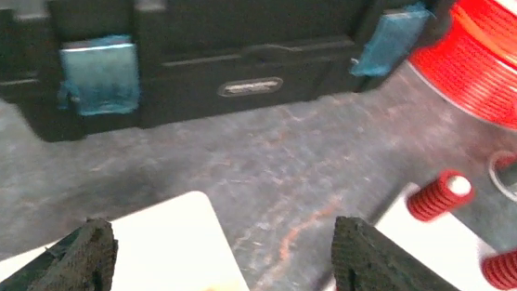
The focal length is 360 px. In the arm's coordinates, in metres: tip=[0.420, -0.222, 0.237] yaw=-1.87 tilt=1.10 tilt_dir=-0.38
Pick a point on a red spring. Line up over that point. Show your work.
Red spring: pixel (452, 190)
Spot straight below the gripper: below the image
Gap right in the image ≈ 0.212 m
Gap up in the image ≈ 0.110 m
Image right, in the arm's axes = (cos(yaw), sin(yaw)) = (cos(-1.87), sin(-1.87)) = (-0.295, -0.956)
Image up, in the arm's axes = (-sin(yaw), cos(yaw)) = (0.956, -0.295)
Move = gap right * image right + gap up * image up = 0.212 * (-0.295, -0.956) + 0.110 * (0.956, -0.295) = (0.043, -0.235) m
Goal = tip + move = (0.420, -0.222) + (0.043, -0.235) = (0.463, -0.457) m
Distance to move = sqrt(0.043^2 + (-0.235)^2) = 0.239 m
Lined up before moving (within 0.02 m)? 0.239 >= 0.02, so no
